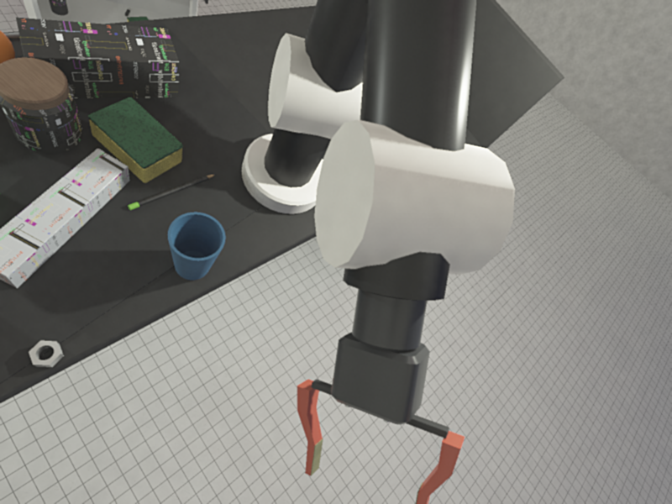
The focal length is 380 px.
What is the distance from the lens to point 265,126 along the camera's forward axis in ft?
2.28

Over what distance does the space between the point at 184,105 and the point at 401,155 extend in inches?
20.86

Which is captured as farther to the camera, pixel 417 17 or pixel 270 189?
pixel 270 189

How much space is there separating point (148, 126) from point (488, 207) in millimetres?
500

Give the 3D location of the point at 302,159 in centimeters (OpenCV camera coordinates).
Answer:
(-4.8, -13.5, 55.1)

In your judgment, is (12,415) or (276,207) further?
(12,415)

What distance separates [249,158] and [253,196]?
60 mm

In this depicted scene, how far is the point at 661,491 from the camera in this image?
174.0 centimetres

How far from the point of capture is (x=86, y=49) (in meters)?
0.53

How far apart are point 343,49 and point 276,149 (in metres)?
0.19

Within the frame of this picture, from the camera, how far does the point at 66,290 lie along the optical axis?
0.46 metres

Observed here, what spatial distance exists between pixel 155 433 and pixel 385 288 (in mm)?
1120

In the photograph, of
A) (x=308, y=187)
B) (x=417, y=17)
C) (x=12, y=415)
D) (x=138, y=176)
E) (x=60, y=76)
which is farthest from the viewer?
(x=12, y=415)

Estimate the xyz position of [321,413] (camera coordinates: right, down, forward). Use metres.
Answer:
(-0.051, 0.557, 1.307)

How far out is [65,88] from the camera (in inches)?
18.51

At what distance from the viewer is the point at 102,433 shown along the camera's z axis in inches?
41.62

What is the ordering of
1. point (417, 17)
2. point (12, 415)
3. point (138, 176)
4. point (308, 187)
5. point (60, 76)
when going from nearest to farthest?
point (417, 17) → point (60, 76) → point (138, 176) → point (308, 187) → point (12, 415)

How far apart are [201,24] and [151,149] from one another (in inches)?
14.22

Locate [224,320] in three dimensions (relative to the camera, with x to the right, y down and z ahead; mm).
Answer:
(-386, 237, 1315)

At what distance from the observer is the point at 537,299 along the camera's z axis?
6.454 ft

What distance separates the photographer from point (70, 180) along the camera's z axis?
483 mm

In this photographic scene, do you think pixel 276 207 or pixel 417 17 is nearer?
pixel 417 17

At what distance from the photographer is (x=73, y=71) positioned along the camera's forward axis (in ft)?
1.75
